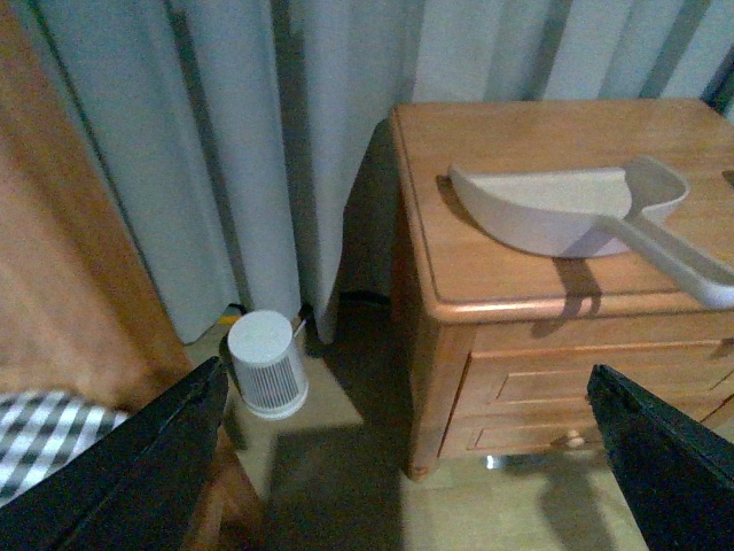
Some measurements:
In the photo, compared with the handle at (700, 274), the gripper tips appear lower.
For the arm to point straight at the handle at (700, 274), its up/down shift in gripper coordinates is 87 mm down.
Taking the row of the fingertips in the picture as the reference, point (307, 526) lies below it.
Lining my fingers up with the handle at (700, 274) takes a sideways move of 228 mm right.
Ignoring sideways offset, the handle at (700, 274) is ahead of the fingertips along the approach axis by 202 mm.
